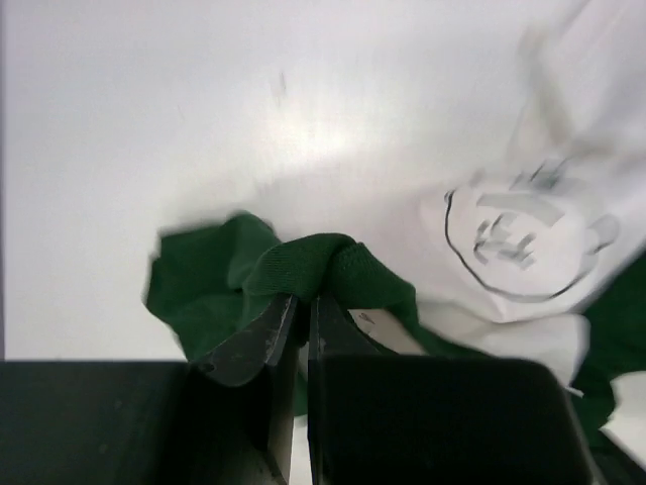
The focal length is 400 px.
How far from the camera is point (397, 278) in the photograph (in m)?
0.151

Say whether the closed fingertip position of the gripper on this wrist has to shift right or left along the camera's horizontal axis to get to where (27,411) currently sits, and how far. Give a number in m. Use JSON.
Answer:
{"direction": "left", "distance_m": 0.018}

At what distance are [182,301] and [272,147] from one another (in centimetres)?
14.0

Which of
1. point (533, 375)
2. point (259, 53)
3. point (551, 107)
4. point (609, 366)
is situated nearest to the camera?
point (533, 375)

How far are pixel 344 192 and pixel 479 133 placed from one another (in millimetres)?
108

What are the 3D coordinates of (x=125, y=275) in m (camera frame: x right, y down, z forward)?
(-0.175, 0.024, 0.354)

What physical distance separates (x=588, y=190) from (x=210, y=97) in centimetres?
28.4

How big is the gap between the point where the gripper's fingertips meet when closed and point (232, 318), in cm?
14.2

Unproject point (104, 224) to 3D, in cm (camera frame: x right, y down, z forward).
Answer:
(-19.4, -2.2, 35.5)

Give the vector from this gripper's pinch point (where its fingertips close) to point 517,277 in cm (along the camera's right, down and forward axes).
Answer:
(13.3, 0.1, 10.2)

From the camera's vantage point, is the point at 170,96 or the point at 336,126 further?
the point at 170,96

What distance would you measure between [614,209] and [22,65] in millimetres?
490

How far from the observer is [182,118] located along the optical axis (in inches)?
13.04

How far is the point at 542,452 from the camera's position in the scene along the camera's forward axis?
29 mm

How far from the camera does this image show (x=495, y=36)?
279 millimetres

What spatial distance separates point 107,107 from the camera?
34.5cm

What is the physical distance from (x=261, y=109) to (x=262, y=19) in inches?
2.78

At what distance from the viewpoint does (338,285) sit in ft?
0.454

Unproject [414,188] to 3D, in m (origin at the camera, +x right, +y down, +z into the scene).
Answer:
(0.072, -0.046, 0.298)

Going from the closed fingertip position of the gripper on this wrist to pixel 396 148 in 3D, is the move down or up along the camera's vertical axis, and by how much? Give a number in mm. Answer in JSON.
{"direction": "up", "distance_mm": 93}

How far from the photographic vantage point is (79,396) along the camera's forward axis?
33mm

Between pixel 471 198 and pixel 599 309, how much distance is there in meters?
0.104

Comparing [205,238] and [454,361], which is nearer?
[454,361]

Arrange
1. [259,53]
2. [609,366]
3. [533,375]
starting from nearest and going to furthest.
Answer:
[533,375] → [609,366] → [259,53]

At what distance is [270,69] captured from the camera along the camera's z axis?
1.028 feet

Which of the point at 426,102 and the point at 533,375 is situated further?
the point at 426,102

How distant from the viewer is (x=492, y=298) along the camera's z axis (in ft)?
0.833
